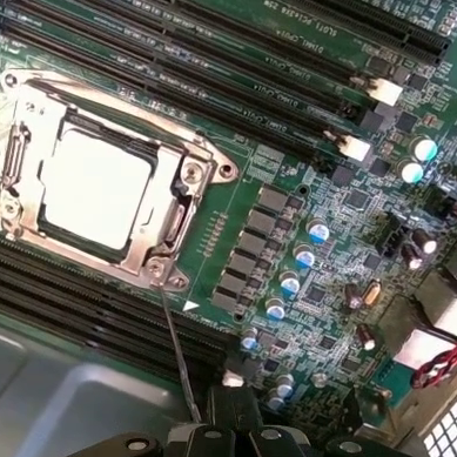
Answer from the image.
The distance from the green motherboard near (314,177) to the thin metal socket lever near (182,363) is 106mm.
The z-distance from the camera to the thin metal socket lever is 226mm.
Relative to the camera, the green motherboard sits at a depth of 187mm.
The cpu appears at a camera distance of 192mm.
